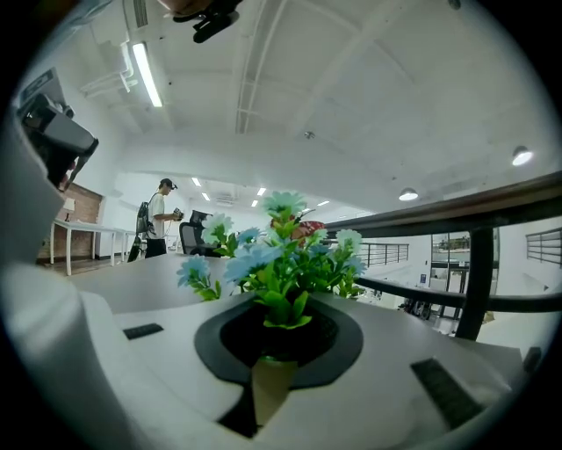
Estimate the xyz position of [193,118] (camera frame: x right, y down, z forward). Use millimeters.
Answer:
(-2033, -2440, 2292)

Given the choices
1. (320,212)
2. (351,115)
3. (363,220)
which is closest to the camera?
(363,220)

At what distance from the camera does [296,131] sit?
2860mm

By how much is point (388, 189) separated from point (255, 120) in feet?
16.714

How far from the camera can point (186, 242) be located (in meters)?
1.136

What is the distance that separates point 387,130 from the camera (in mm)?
2248

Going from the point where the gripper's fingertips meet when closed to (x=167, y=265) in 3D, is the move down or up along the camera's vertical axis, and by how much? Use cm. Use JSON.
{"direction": "down", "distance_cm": 15.3}

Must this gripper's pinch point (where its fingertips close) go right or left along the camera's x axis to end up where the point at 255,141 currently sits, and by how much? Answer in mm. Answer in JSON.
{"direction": "left", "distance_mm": 619}

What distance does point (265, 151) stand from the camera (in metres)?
3.021

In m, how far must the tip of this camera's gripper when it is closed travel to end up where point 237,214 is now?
6.453

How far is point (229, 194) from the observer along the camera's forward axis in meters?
6.291

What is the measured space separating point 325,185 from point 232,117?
9.313 feet

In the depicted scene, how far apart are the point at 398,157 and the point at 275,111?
3.637 metres

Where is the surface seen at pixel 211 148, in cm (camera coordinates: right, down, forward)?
(-163.6, -173.5, 269.3)

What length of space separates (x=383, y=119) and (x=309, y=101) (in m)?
1.697

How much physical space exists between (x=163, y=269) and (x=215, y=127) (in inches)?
139.69

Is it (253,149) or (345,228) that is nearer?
(345,228)

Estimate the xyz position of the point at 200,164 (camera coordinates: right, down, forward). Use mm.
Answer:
(-1843, -1332, 2655)

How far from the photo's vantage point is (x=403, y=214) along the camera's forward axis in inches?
11.94

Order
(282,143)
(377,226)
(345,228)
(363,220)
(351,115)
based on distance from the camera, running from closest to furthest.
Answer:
(377,226) < (363,220) < (345,228) < (351,115) < (282,143)

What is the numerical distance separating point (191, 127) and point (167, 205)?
4.115 m

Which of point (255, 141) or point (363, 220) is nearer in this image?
point (363, 220)

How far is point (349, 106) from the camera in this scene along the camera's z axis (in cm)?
200.6

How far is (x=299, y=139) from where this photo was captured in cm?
313.1

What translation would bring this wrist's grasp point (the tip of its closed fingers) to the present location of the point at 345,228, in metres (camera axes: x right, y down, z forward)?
(0.276, -0.027, 0.412)

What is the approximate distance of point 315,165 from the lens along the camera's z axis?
3.351 metres

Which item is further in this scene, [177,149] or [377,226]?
[177,149]
